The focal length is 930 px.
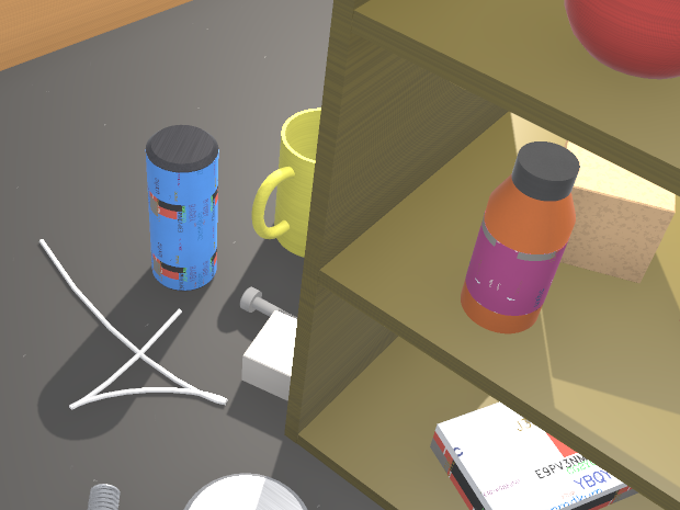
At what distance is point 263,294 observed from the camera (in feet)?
2.491

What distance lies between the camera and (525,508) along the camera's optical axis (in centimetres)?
60.0

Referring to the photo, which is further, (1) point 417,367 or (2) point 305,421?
(1) point 417,367

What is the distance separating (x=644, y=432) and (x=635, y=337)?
6.4cm

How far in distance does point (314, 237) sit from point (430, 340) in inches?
3.37

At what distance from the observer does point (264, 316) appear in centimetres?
74.3

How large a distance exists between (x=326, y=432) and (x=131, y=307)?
19.3cm

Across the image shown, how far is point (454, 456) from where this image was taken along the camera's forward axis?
0.628 meters

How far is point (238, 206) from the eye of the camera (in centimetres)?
82.9

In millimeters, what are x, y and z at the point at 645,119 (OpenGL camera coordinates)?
(122, 54, -381)

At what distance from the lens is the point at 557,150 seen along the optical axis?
0.466 m

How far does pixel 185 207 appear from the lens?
68.3cm

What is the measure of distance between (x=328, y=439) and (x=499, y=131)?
0.801 ft

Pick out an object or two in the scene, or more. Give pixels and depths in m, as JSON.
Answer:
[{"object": "can", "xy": [182, 206], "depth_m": 0.682}, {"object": "bottle", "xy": [521, 239], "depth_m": 0.468}]

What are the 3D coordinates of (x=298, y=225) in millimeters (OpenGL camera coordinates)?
(-34, 24, -771)

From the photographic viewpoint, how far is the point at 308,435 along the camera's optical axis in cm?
65.5
